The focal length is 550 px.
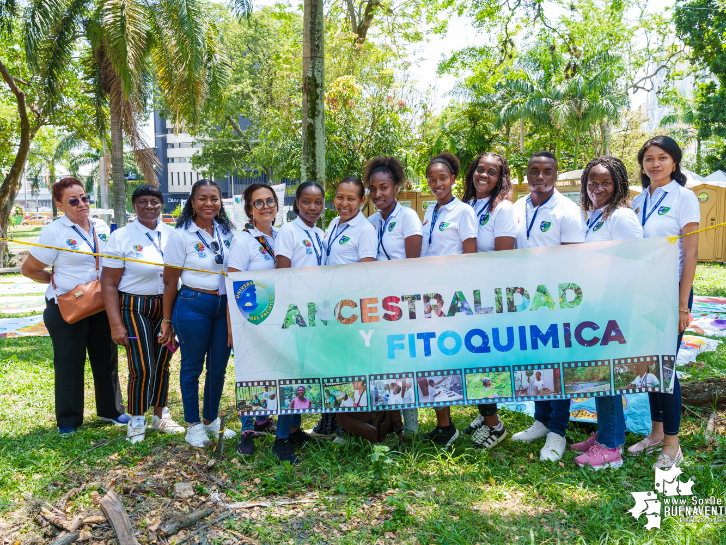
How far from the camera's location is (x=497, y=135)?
1920 centimetres

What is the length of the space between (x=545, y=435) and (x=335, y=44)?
43.0 ft

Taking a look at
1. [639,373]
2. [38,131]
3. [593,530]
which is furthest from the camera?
[38,131]

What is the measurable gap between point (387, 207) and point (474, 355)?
1090 mm

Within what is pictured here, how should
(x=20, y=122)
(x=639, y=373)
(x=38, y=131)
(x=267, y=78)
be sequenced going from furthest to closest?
(x=267, y=78) > (x=38, y=131) > (x=20, y=122) > (x=639, y=373)

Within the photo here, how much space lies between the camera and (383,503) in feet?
9.79

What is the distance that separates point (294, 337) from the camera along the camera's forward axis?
3423 mm

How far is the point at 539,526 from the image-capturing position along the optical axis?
8.94ft

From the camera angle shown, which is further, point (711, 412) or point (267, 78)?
point (267, 78)

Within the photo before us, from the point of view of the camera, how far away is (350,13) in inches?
545

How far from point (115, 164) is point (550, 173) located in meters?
11.9

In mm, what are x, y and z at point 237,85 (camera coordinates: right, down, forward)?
(-5759, -8586, 25490)

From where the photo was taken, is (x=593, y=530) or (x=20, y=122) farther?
(x=20, y=122)

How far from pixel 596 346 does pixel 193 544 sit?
7.87ft

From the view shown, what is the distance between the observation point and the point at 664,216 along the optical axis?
3.14 meters

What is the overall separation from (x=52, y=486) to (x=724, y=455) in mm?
3981

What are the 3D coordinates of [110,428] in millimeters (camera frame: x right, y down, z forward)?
(-1920, 1184, 4230)

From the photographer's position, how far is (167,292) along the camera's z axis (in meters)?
3.67

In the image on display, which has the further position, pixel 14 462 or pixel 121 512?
pixel 14 462

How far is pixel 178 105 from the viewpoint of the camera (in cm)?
1121

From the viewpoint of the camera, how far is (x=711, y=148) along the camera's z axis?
1008 inches

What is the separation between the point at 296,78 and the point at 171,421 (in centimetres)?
1270

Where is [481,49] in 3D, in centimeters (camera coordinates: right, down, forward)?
(307, -579, 1429)
